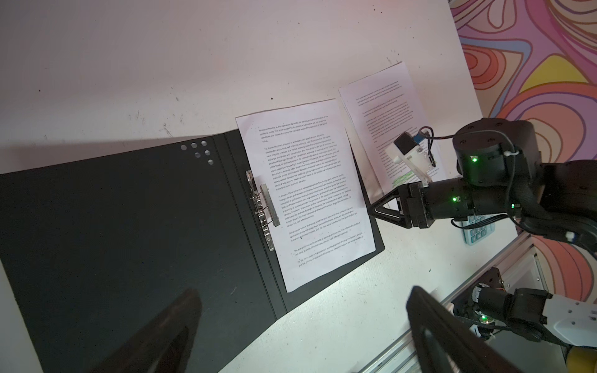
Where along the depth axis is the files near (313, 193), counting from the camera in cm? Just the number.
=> 39.7
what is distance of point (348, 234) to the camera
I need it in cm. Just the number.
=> 41.5
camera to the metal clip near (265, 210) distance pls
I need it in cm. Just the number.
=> 36.0
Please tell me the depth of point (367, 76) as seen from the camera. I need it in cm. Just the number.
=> 47.4
